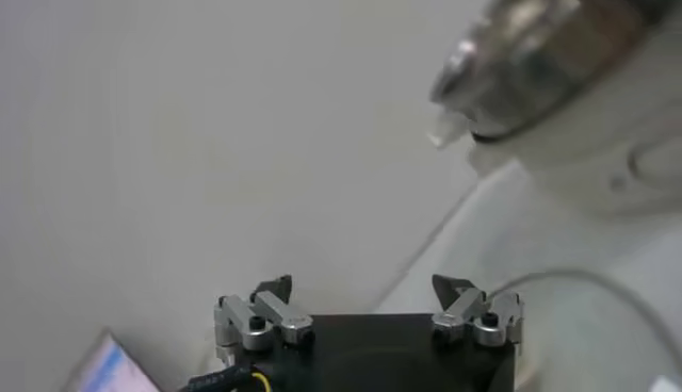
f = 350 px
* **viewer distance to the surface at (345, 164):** 716 mm.
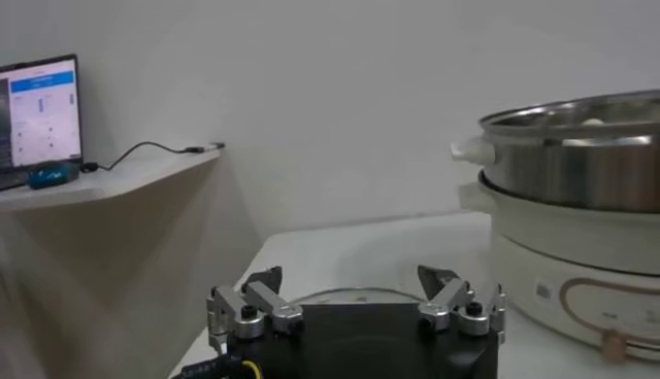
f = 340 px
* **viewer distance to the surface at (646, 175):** 256 mm.
